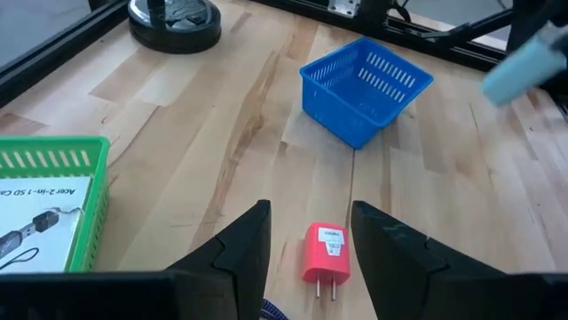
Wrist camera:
The scene depth at the pink-red plug at (324, 254) is 21 cm.
The z-distance from the camera to the point at (217, 58) is 40 cm.
The distance from the camera to the point at (333, 142) comes out to 34 cm.
Looking at the point at (209, 92) and the point at (103, 207), the one further back is the point at (209, 92).
For the point at (74, 56) versus the point at (368, 268), closer to the camera is the point at (368, 268).
